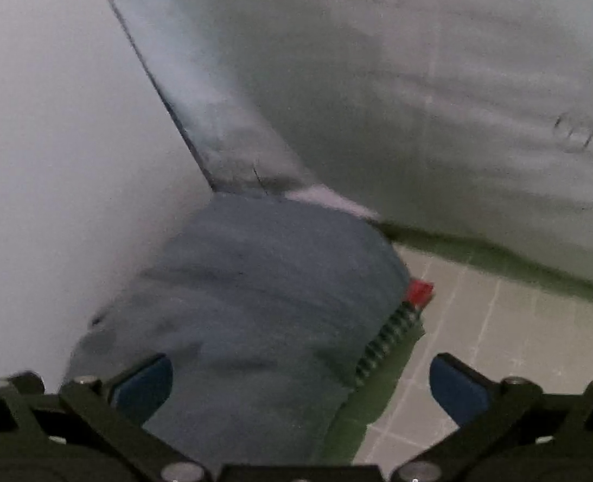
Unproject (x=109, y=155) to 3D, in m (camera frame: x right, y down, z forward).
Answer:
(-0.212, -0.098, 0.418)

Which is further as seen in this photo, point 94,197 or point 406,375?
point 94,197

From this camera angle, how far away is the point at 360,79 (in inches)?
12.78

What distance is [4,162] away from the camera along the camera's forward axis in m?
0.333

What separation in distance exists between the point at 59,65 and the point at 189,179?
216mm

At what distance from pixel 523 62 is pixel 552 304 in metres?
0.216

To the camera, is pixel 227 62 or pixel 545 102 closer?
pixel 545 102

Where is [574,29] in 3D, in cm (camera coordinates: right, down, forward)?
(20.4, -16.1, 21.7)

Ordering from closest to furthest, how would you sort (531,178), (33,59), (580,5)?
1. (580,5)
2. (531,178)
3. (33,59)

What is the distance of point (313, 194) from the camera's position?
0.479 m

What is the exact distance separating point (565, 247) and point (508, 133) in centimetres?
11.8

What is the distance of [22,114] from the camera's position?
340 mm

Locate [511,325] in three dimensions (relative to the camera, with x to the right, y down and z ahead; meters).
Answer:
(0.191, 0.074, 0.319)

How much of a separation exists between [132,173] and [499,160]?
0.382 meters

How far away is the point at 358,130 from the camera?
368 millimetres

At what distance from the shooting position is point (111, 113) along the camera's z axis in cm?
41.3

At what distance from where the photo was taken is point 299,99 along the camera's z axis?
0.383m

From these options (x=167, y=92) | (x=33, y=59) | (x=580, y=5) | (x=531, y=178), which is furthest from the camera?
(x=167, y=92)

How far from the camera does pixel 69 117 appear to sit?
0.379 m

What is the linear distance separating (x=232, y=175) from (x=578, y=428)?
48.5 cm

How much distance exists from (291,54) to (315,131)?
88 mm

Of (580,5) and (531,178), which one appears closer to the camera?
(580,5)

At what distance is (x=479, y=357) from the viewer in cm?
30.8
